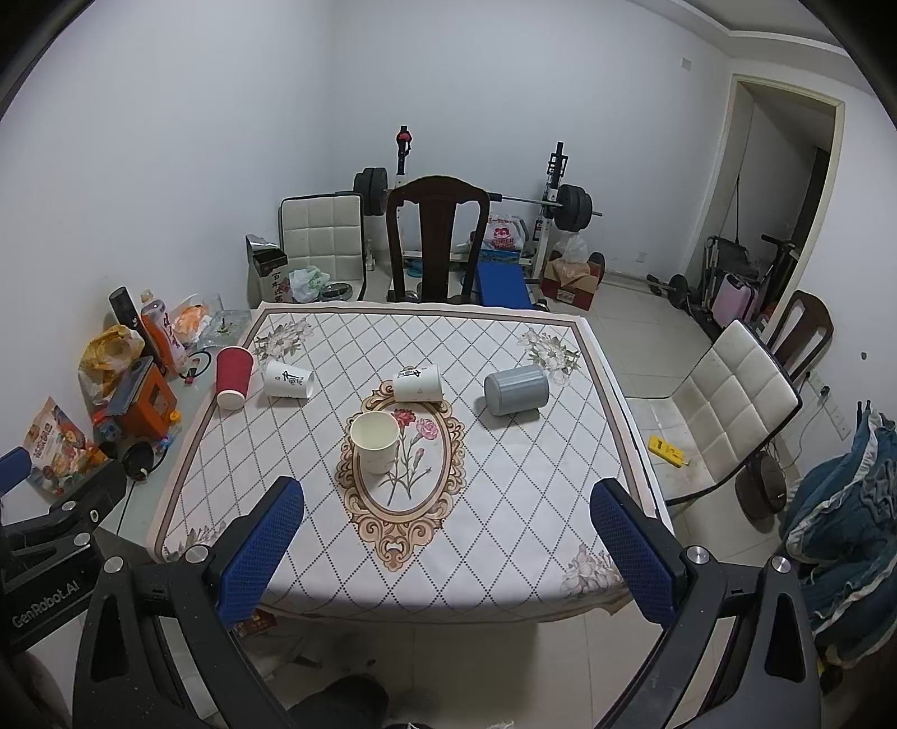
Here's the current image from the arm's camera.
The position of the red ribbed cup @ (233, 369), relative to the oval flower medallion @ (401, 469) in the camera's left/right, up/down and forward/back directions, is 35cm left, 17cm up and 4cm forward.
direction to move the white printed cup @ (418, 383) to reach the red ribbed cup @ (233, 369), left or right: left
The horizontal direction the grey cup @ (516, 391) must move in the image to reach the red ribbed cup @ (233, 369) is left.
